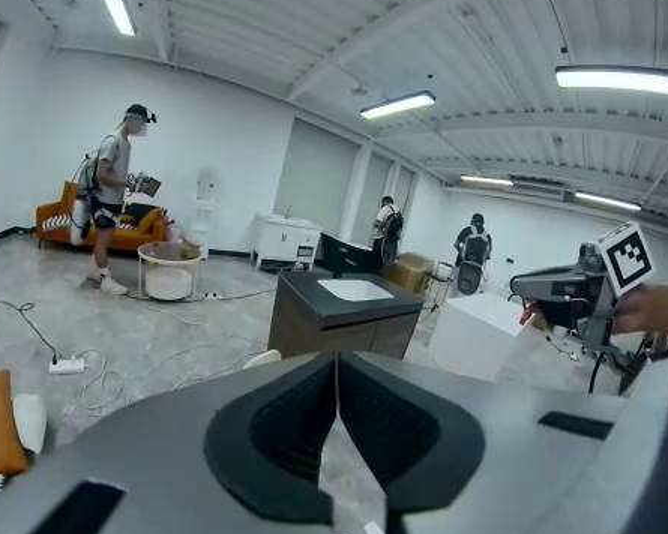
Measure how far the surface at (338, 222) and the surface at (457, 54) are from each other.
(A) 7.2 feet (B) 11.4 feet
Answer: (B)
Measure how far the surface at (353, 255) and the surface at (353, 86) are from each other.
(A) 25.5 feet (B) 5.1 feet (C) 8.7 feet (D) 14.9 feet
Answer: (C)
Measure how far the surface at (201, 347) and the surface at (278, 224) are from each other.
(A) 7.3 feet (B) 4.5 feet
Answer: (A)
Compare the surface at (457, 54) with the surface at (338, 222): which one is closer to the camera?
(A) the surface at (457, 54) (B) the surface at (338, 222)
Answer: (A)
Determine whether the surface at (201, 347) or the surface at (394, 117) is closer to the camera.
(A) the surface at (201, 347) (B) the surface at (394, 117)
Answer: (A)
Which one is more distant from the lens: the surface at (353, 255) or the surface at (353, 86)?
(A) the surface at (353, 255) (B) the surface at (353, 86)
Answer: (A)
